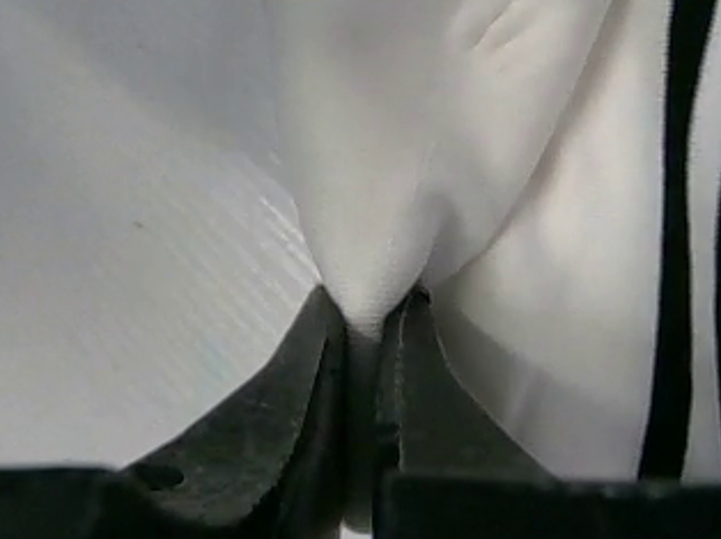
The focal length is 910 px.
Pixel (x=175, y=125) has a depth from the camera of 7 inches.
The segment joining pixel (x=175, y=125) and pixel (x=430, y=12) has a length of 3 inches.
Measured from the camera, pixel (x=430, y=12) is 5 inches away.
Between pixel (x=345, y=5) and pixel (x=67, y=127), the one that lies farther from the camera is pixel (x=67, y=127).
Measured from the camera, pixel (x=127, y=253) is 7 inches away.
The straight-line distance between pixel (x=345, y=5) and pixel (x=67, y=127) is 3 inches.
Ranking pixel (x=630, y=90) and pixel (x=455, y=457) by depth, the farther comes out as pixel (x=630, y=90).
